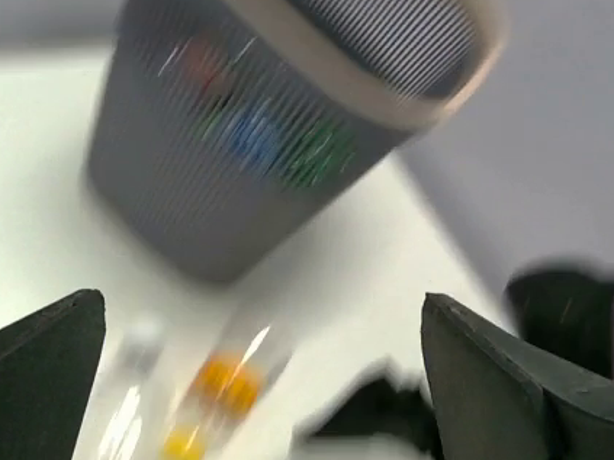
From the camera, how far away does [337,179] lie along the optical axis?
401 mm

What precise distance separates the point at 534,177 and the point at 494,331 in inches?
26.69

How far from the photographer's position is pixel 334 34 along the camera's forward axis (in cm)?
56.4

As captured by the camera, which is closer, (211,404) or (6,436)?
(6,436)

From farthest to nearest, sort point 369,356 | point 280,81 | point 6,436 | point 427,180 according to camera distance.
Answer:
point 427,180 → point 369,356 → point 280,81 → point 6,436

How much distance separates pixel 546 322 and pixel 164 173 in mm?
297

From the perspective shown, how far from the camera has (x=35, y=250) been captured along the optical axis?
0.48 metres

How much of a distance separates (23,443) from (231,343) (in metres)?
0.44

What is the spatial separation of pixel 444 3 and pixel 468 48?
5.7 cm

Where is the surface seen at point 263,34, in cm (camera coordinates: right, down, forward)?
(-2.5, -11.0, 32.1)

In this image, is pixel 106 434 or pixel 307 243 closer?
pixel 106 434

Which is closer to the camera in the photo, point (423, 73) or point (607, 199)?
point (423, 73)

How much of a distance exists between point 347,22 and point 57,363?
50.0 centimetres

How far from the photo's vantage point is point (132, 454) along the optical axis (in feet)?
1.45

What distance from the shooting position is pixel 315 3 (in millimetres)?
554

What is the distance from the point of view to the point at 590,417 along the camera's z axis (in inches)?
2.77

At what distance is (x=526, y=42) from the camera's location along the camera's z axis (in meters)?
0.69

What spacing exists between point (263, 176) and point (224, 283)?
19.1 centimetres

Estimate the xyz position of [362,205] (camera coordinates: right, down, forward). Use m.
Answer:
(0.069, -0.031, 0.721)

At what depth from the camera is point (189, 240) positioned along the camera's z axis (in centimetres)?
49.7

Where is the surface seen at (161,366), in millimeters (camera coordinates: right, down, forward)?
(-126, 119, 489)

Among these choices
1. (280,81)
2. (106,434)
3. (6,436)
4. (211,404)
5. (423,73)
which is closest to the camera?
(6,436)

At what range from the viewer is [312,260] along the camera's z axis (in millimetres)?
635
